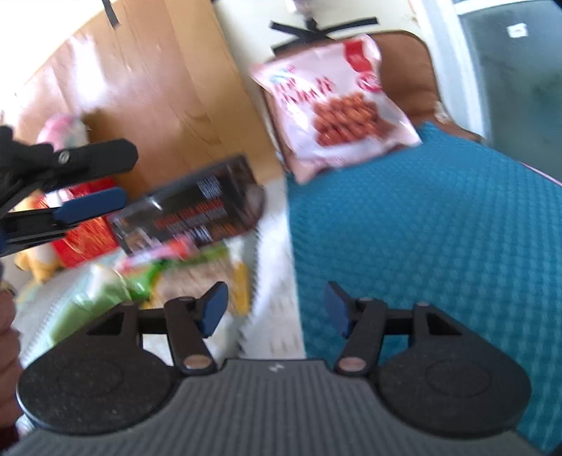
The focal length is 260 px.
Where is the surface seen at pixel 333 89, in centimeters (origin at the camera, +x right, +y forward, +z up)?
(9.2, 36.2, 21.0)

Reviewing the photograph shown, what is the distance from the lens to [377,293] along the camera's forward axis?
6.40 inches

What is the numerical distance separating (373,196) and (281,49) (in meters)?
0.353

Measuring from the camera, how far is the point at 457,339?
5.6 centimetres

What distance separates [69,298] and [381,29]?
0.770 metres

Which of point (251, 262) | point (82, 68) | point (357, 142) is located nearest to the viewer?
point (251, 262)

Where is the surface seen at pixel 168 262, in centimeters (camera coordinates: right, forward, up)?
(-12.5, 29.4, -4.5)

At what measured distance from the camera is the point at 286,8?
382mm

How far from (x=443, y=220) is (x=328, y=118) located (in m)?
0.245

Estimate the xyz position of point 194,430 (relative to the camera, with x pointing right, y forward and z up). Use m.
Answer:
(-0.014, 0.035, -0.037)

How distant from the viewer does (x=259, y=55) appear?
430mm

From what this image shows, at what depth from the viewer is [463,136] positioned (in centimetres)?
34.0

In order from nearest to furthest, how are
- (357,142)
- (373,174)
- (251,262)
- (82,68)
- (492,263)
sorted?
(492,263), (251,262), (373,174), (357,142), (82,68)

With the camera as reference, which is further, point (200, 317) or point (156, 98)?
point (156, 98)

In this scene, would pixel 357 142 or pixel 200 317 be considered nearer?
pixel 200 317

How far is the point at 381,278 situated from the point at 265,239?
13.7 cm

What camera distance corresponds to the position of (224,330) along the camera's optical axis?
175 millimetres

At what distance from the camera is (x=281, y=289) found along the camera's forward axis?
0.199m

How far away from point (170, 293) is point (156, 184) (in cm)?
40.0

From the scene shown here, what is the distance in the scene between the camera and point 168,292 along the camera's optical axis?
0.213 meters

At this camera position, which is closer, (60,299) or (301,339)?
(301,339)

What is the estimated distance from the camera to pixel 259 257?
0.826ft

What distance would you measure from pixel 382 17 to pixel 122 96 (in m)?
0.571
